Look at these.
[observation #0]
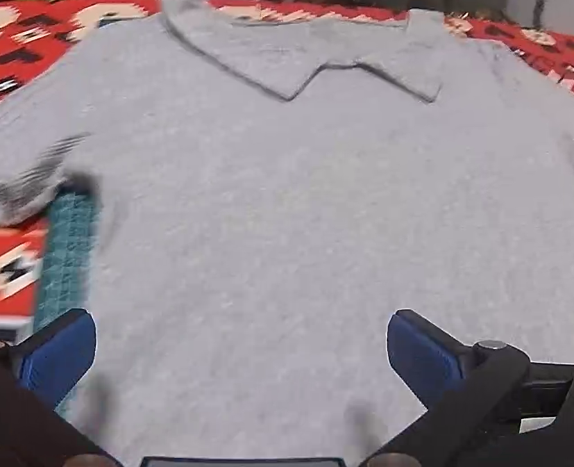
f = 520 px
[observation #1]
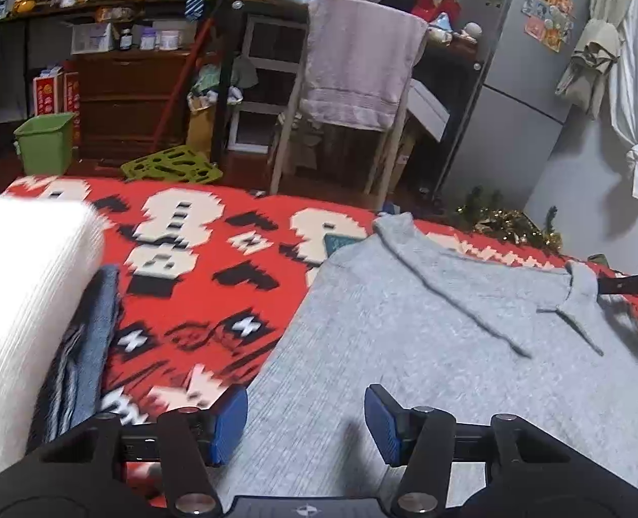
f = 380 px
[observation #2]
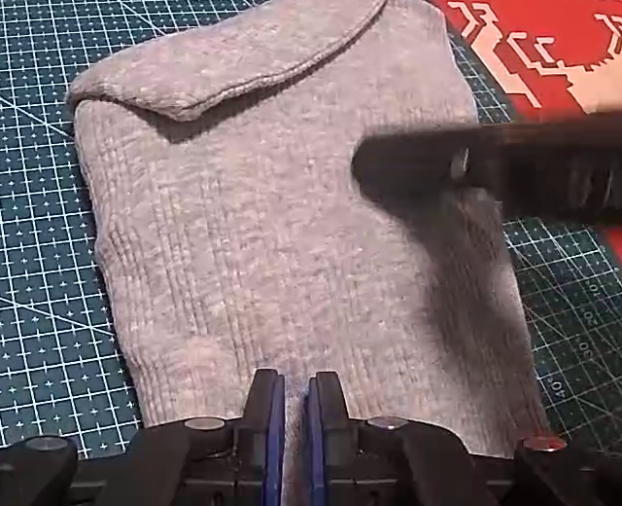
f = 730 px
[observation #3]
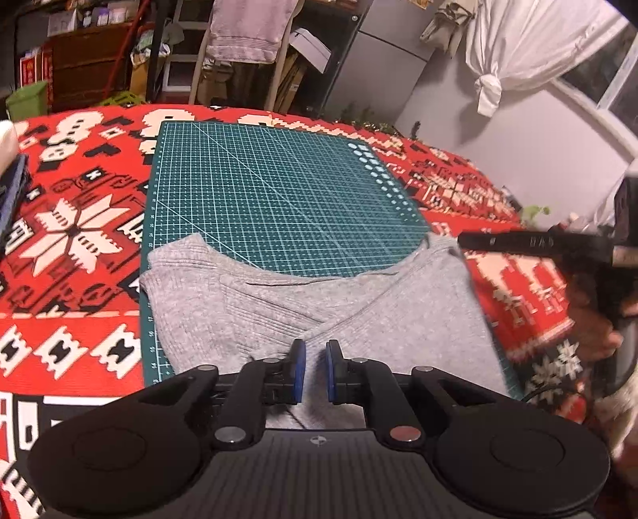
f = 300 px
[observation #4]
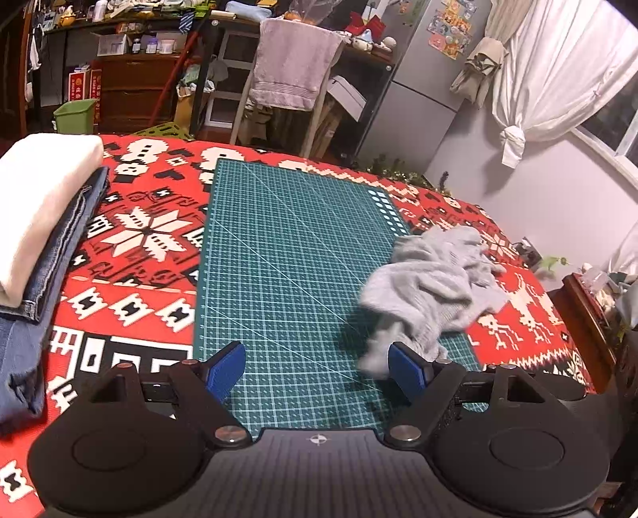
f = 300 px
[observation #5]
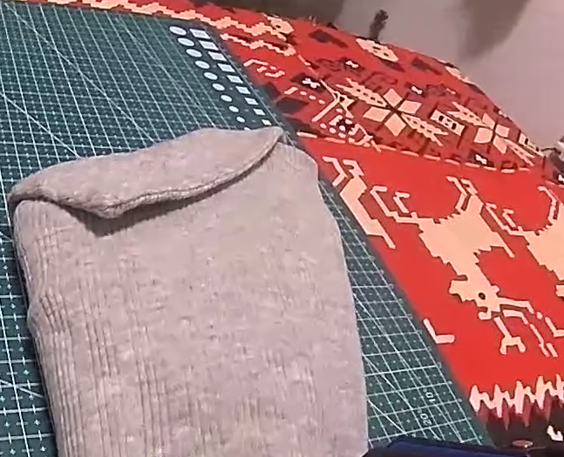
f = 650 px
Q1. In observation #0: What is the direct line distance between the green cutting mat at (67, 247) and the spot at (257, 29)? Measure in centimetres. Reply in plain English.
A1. 23.9 cm

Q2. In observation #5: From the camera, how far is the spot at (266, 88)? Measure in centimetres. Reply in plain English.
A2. Its depth is about 44.9 cm.

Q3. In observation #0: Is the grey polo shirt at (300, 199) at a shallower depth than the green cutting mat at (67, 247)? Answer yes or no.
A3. no

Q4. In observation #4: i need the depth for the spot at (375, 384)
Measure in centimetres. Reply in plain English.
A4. Roughly 24.3 cm from the viewpoint.

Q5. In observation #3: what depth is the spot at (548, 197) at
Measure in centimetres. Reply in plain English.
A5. Roughly 95.9 cm.

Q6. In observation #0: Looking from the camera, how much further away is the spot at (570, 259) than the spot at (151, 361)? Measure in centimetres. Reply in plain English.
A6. Roughly 7.8 cm farther from the camera.

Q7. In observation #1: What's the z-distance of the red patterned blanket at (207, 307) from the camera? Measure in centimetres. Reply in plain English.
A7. Looks like 22.6 cm.

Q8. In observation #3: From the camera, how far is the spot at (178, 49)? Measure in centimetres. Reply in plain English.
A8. Around 111.7 cm.

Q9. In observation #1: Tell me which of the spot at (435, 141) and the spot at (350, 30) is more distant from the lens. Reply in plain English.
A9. The spot at (435, 141) is further.

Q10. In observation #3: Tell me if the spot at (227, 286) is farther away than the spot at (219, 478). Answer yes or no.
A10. yes

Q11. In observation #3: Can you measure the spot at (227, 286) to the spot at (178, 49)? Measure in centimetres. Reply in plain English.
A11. Somewhere around 172.4 cm.

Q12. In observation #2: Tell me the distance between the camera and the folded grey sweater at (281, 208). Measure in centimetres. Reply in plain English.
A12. Around 18.6 cm.

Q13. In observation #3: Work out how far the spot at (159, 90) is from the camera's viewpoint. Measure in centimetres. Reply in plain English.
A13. Maybe 122.8 cm.

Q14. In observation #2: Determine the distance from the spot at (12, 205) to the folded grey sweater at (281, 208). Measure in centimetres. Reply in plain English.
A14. They're about 8.4 cm apart.

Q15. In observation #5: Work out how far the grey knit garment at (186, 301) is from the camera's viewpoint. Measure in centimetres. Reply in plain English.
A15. About 20.3 cm from the camera.

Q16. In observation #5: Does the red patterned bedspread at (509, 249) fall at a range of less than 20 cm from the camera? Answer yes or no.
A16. no

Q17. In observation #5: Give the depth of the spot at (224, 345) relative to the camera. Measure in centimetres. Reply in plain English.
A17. It's roughly 19.5 cm from the lens.

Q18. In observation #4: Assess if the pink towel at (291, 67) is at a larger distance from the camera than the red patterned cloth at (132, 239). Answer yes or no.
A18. yes

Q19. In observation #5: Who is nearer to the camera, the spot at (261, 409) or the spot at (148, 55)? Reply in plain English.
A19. The spot at (261, 409) is in front.

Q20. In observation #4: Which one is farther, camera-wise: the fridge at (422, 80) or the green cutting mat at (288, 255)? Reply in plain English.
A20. The fridge is the farther one.

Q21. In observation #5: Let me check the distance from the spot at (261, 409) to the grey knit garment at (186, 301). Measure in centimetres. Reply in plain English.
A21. Just about 4.3 cm.

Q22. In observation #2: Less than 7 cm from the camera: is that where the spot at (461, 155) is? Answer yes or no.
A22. no

